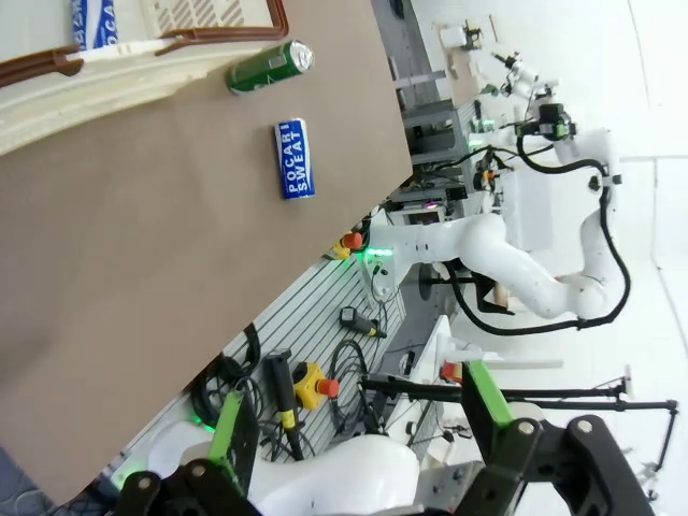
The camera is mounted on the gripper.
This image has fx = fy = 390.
how far is the green can at (290, 59) from the blue can at (290, 131) in real life
Measure in meters. -> About 0.159 m.
What's the span of the blue can at (290, 131) along its longest direction, in meters? -> About 0.133 m.
Estimate how far from the lens the green can at (290, 59) is. Measure in meters. -> About 0.455 m.
